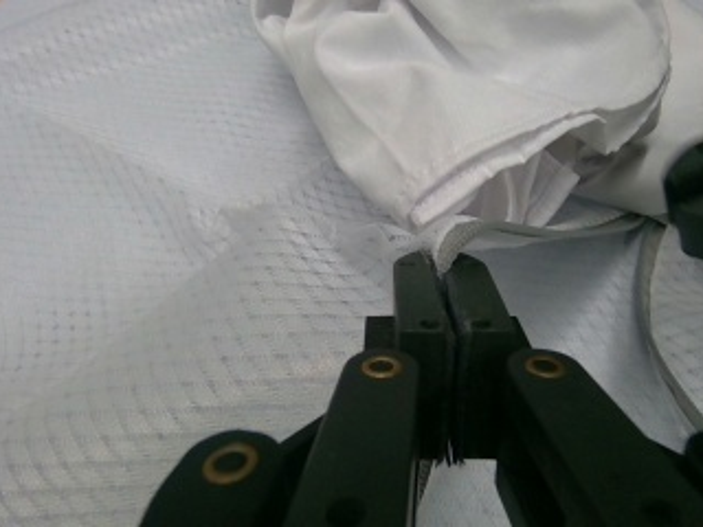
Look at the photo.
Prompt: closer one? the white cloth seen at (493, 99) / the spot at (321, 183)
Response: white cloth seen at (493, 99)

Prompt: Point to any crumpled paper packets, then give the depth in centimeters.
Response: Crumpled paper packets not visible

